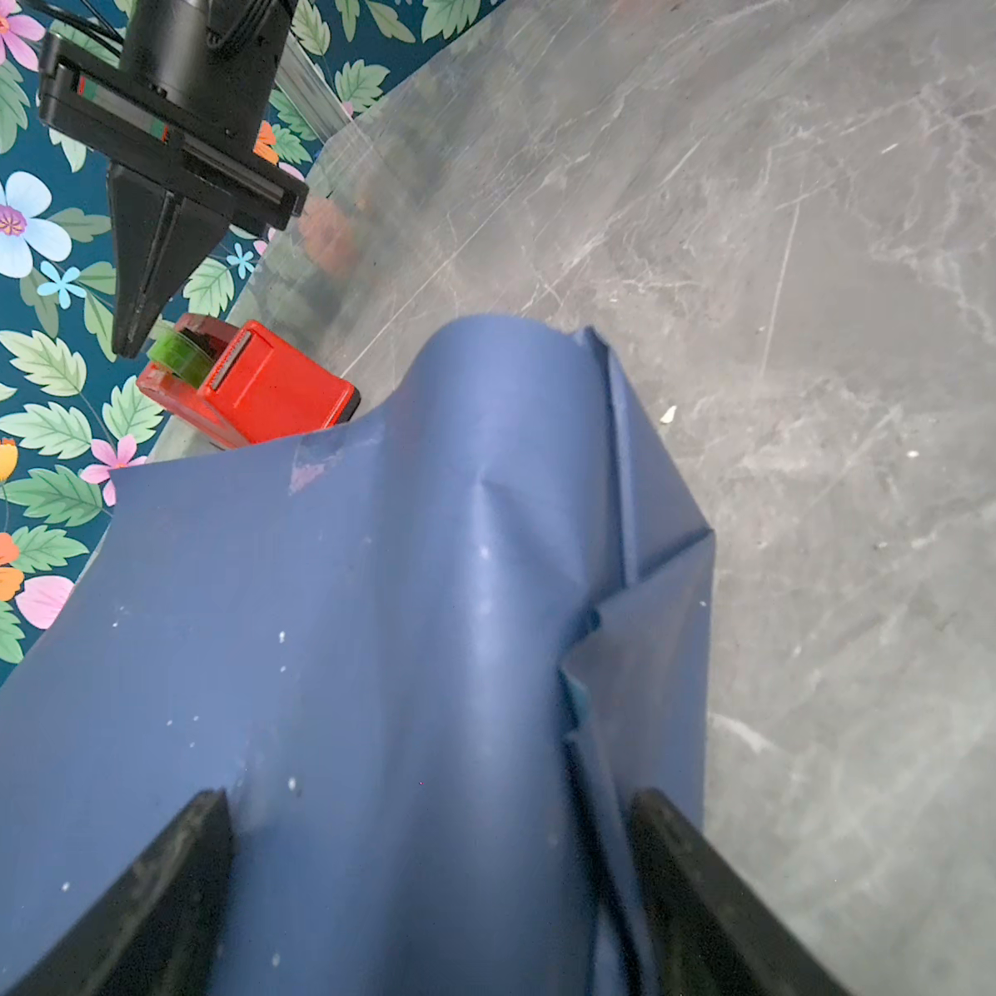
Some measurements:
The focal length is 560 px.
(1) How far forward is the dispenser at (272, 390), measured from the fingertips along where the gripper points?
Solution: 0.212 m.
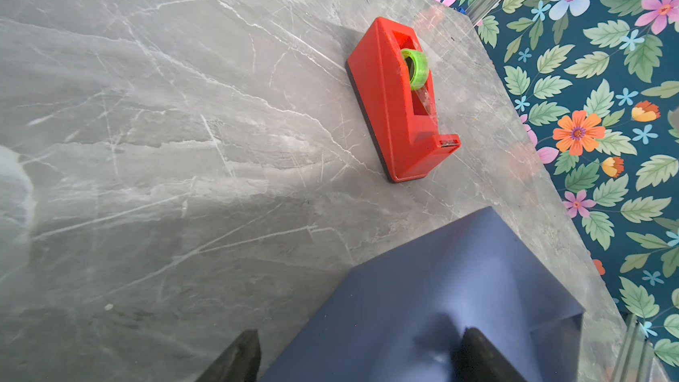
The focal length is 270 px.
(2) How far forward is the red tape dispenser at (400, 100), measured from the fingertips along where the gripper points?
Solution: 0.221 m.
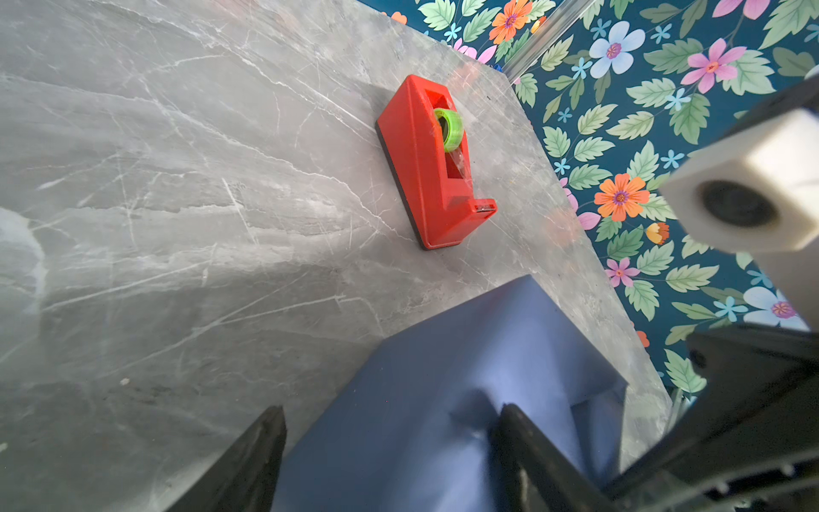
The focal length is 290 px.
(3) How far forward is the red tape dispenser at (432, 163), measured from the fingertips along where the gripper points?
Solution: 0.222 m.
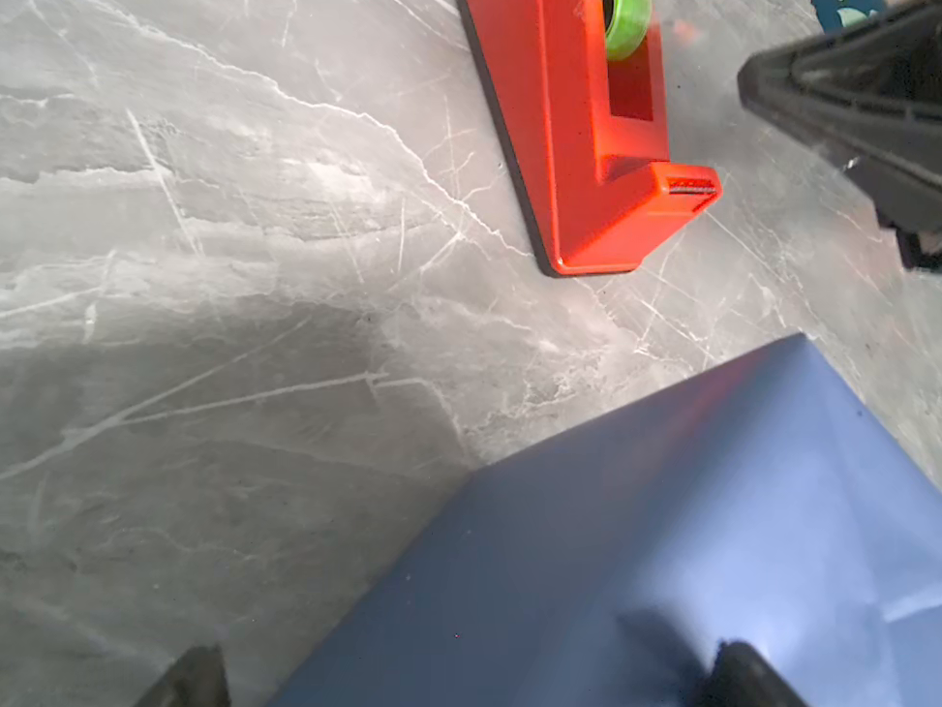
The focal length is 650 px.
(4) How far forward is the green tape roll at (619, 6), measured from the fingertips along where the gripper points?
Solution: 0.241 m.
